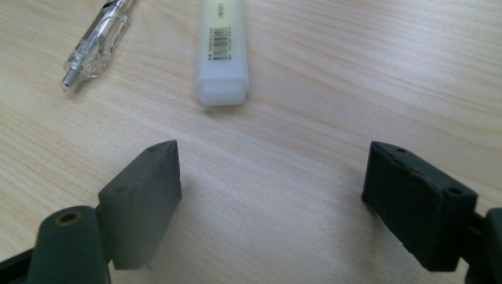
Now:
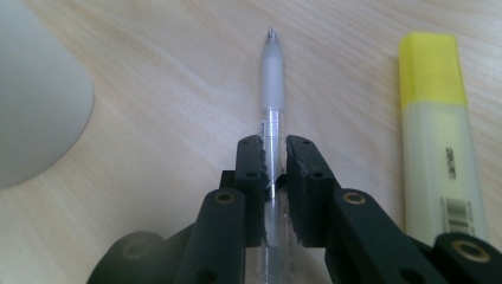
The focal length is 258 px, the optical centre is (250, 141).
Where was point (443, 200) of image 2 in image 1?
[212, 29]
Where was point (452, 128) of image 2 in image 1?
out of view
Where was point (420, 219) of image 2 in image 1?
[199, 45]
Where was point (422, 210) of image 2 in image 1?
[200, 39]
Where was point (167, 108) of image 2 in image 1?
[13, 26]
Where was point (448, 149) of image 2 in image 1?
[219, 3]
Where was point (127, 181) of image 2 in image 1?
out of view
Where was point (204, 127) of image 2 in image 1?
[47, 34]
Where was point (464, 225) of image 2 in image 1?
[224, 39]
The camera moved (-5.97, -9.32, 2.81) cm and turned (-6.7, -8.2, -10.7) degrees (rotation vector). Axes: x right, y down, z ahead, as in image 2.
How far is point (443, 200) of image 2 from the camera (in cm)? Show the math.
Same point in image 1: (212, 29)
Lens distortion: small
Corrected for the turn = (212, 29) rotated by (6.7, 8.2, 10.7) degrees = (273, -10)
Disparity in y = -10 - 200 = -210 px
Pixels from centre = -10 - 141 = -151 px
Depth = (focal length · move down - pixels from centre · move ahead) / disparity = (258 · (-9.32) - (-151) · 2.81) / (-210) = (-2404.56 - (-424.31)) / (-210) = -1980.25 / (-210) = 9.4 cm
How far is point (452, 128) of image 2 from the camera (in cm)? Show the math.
Same point in image 1: out of view, so can't triangulate
Depth by eye ≈ 10.4 cm
